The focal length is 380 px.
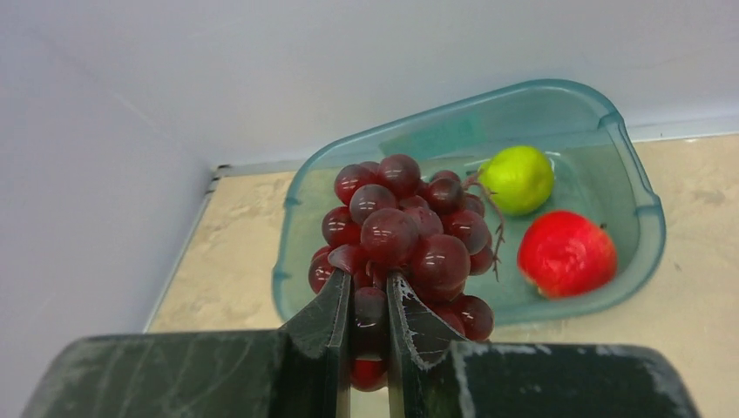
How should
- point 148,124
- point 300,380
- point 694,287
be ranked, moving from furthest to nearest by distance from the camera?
point 148,124 → point 694,287 → point 300,380

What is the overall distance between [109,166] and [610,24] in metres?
0.70

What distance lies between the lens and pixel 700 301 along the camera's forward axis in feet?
1.03

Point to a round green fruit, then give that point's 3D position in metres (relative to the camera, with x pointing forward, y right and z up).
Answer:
(516,179), at (0.374, 0.138, 0.034)

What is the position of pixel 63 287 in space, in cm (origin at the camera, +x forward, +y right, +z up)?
(54.1, -45.4, -10.6)

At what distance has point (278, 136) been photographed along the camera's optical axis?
61.0 cm

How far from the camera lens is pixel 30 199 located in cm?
51.1

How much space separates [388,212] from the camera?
0.13 meters

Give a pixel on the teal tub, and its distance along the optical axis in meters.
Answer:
[640,205], 0.293 meters

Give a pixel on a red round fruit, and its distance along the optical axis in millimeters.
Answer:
(566, 252), 306 millimeters

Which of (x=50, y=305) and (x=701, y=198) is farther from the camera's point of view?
(x=50, y=305)

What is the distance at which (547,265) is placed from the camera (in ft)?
1.02

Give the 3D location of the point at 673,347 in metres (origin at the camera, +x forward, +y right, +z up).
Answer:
(0.307, 0.244, -0.109)

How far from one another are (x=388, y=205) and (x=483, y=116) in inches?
12.66

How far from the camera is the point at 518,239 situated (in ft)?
1.33

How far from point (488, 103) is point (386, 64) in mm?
123

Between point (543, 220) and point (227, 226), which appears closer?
point (543, 220)

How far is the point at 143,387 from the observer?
0.03m

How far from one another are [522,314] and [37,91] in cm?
67.3

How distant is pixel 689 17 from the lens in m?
0.31
